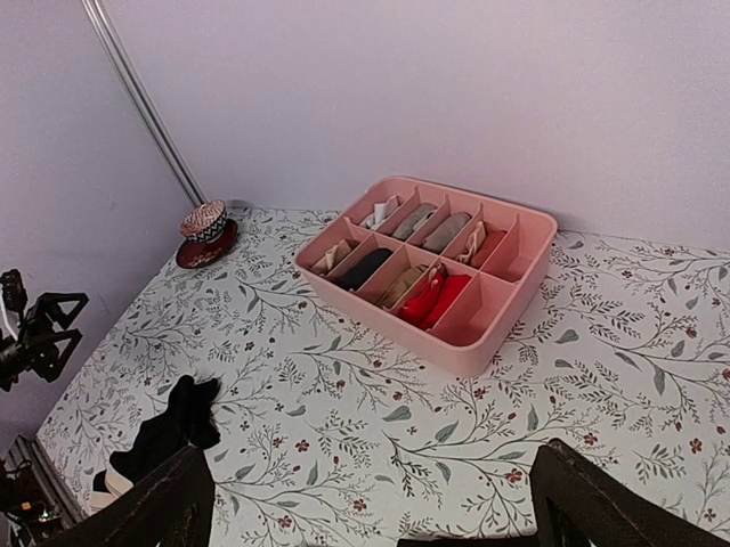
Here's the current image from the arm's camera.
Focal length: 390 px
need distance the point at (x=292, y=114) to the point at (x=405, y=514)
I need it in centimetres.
about 61.3 centimeters

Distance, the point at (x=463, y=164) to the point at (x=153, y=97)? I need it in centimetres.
about 69.5 centimeters

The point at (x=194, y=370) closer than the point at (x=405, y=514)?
no

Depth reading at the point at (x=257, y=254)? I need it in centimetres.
about 73.4 centimeters

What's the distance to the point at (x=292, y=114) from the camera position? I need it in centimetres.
about 62.5 centimeters

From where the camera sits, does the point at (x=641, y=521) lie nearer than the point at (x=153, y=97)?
yes

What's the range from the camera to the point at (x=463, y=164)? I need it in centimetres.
about 55.7 centimeters

